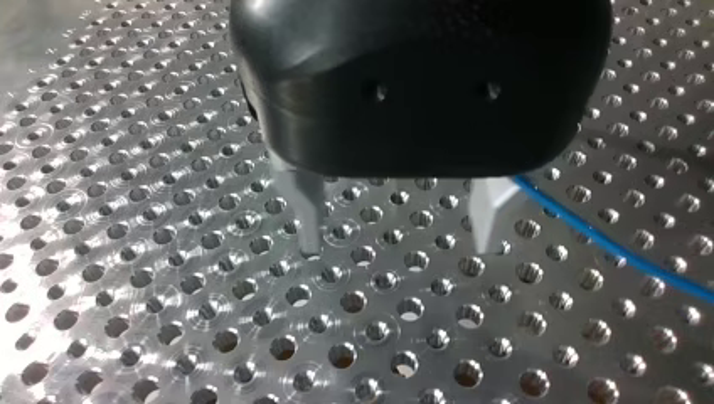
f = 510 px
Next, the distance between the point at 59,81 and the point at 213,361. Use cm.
The distance is about 19.7 centimetres.
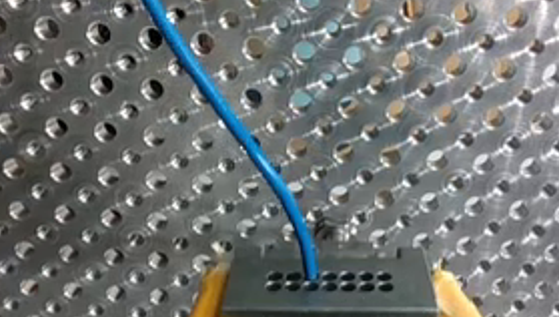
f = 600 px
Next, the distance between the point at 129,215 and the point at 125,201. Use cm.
The distance is about 0.7 centimetres.
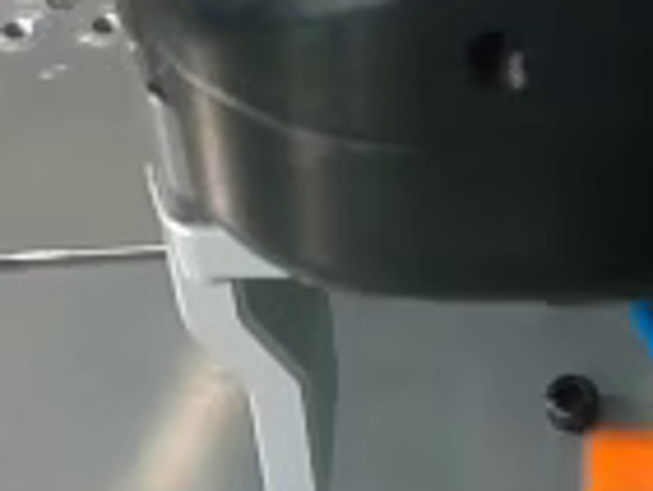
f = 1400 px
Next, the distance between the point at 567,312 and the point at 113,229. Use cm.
The distance is about 9.3 centimetres.
